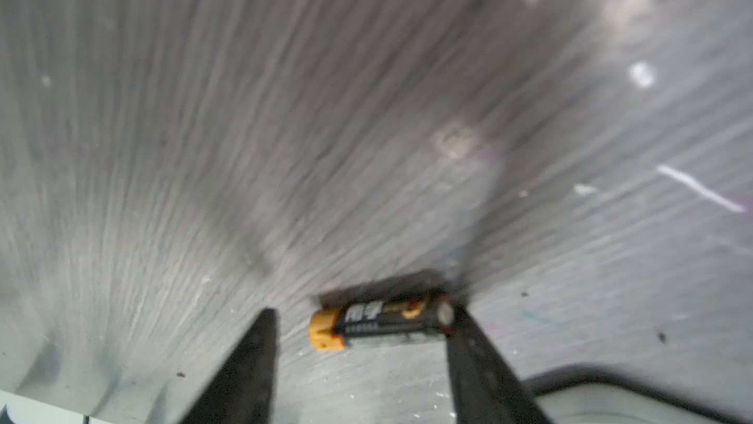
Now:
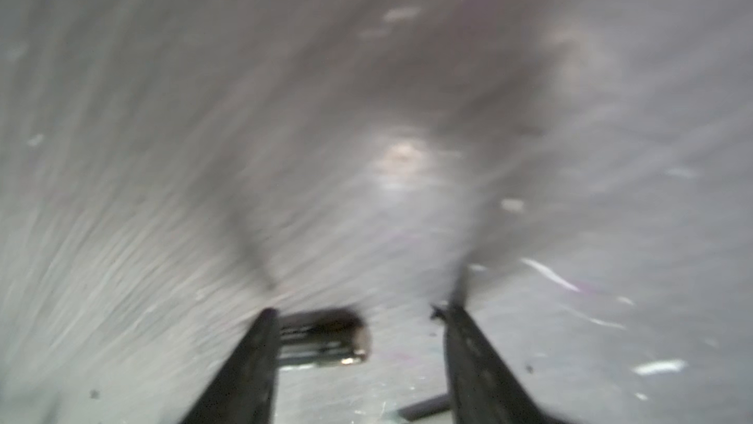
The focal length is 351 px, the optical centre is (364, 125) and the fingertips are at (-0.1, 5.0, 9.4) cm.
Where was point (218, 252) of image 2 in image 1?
[255, 203]
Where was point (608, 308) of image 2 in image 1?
out of view
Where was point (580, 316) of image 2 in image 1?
[746, 253]
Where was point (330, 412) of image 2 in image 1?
[410, 394]
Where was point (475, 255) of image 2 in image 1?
[579, 170]
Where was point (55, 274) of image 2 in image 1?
[111, 245]
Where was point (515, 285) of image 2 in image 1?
[643, 212]
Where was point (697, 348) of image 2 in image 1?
out of view
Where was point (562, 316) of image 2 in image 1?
[716, 255]
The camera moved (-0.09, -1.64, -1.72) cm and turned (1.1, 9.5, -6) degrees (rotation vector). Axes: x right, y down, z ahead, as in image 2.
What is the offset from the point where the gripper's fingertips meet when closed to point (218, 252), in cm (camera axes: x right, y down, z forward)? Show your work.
Match in image 1: (255, 203)
Lens distortion: small
Without the rotation = (255, 203) rotated by (-1.1, -9.5, 6) degrees = (178, 200)
Disparity in y = 200 - 252 = -52 px
Pixels from centre = 200 - 125 = 75 px
Depth = (focal length · move down - pixels from centre · move ahead) / disparity = (351 · (-1.64) - 75 · (-1.72)) / (-52) = (-575.64 - (-129)) / (-52) = -446.64 / (-52) = 8.6 cm
Right of the camera ≈ -3.6 cm
Down from the camera ≈ 2.9 cm
Offset = (right, down, depth) - fingertips = (-3.6, 2.9, 8.6) - (-0.1, 5.0, 9.4) = (-3.5, -2.1, -0.8) cm
Would closing now pinch that exact spot? no
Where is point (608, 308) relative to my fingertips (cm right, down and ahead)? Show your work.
Match in image 1: out of view, so can't triangulate
Estimated depth ≈ 8.5 cm
Right of the camera ≈ 5.9 cm
Down from the camera ≈ 4.1 cm
Offset = (right, down, depth) - fingertips = (5.9, 4.1, 8.5) - (-0.1, 5.0, 9.4) = (6.0, -0.9, -0.9) cm
Would closing now pinch that exact spot? no
